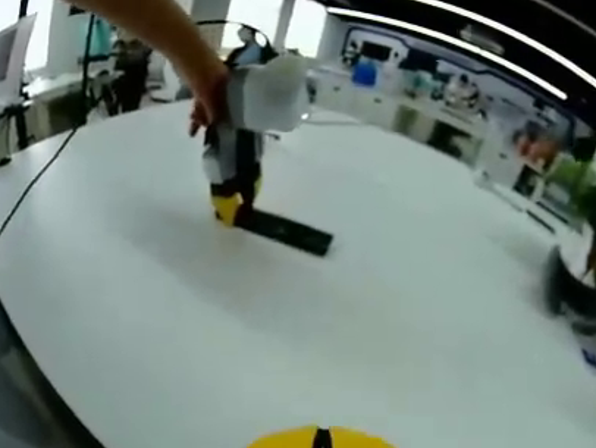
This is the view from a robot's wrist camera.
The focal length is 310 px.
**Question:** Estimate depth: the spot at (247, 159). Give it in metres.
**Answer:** 0.369

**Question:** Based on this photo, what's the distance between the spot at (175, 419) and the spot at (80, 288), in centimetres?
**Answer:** 16.9

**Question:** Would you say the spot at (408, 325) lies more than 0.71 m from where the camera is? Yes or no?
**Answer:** no

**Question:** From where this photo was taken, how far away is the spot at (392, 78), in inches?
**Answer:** 121.1

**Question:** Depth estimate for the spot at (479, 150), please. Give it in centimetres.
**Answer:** 234.8

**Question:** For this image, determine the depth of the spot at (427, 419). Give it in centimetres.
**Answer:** 19.9

